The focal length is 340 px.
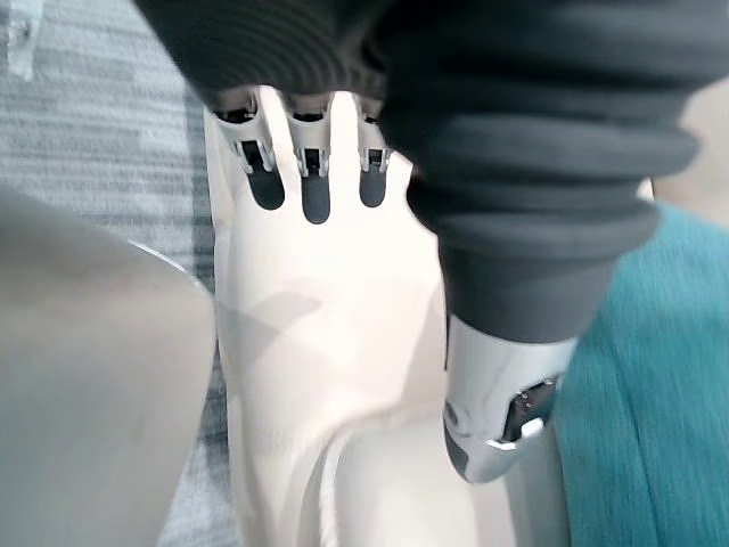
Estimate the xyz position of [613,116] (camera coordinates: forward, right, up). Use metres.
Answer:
(0.046, 0.033, 0.022)

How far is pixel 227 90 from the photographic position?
0.276ft

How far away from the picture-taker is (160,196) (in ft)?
1.80

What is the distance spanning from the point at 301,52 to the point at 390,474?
0.728 ft

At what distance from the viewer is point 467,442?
3.15 inches

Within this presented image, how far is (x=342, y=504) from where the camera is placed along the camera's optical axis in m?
0.22

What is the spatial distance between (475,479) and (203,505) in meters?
0.56

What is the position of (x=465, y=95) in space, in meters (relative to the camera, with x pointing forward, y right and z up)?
(0.049, 0.013, 0.027)

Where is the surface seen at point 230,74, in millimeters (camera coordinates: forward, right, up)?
(74, -30, 44)

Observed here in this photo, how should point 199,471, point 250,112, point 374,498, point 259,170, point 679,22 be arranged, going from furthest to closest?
point 199,471 > point 374,498 > point 259,170 > point 250,112 > point 679,22

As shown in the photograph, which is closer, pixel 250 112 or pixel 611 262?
pixel 611 262

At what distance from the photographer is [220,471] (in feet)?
1.68

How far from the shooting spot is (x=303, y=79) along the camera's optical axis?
0.232ft

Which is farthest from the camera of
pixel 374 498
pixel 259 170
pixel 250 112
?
pixel 374 498

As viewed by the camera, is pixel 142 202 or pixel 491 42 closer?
pixel 491 42

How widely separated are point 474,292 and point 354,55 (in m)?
0.05

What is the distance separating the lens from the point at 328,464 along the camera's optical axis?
0.23 meters

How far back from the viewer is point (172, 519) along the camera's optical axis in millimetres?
477

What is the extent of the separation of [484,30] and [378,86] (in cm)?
2.6

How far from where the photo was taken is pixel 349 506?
0.22 meters

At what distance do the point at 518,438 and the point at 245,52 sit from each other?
0.10 meters

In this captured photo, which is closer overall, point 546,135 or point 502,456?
point 546,135
